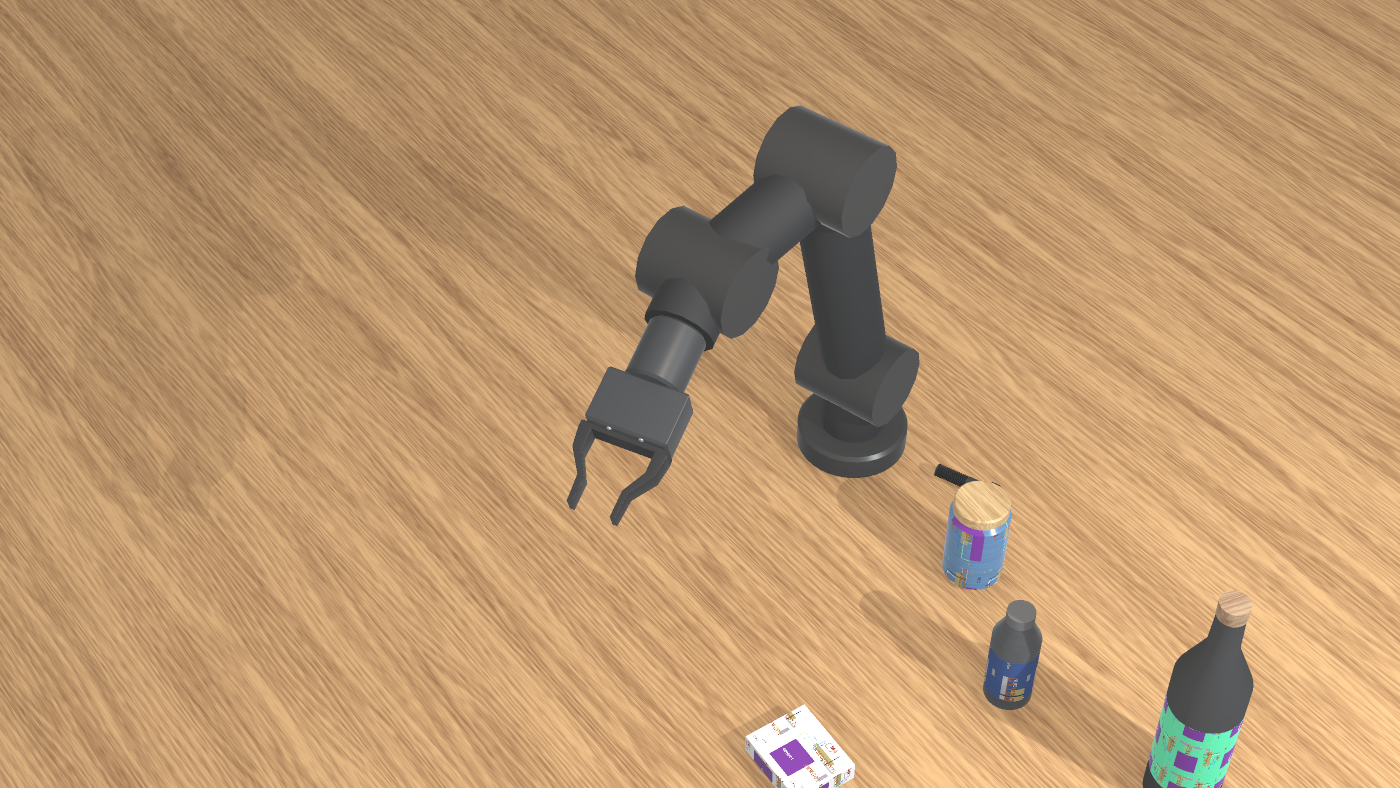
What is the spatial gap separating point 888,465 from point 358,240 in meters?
0.772

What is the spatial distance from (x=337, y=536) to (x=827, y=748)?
61.8 cm

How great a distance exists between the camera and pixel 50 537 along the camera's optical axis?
2.357 meters

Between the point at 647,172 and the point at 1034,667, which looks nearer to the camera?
the point at 1034,667

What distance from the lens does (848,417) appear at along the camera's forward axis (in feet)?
7.832

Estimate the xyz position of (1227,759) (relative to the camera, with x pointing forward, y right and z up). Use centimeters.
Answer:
(204.5, 51.5, -35.7)

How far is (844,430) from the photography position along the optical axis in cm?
240.5

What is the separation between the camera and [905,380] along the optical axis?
7.788 feet

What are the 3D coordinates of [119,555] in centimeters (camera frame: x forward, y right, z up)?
(233.9, -64.8, -18.0)

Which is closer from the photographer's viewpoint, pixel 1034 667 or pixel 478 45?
pixel 1034 667

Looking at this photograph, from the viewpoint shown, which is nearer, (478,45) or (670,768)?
(670,768)

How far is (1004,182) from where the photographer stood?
2.797 m

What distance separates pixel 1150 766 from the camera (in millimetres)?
2095

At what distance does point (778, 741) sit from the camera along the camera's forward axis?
213.8 centimetres

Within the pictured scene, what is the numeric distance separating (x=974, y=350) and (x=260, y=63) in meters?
1.122

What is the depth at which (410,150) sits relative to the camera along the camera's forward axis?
2.839 metres

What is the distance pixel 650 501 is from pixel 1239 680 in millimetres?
726
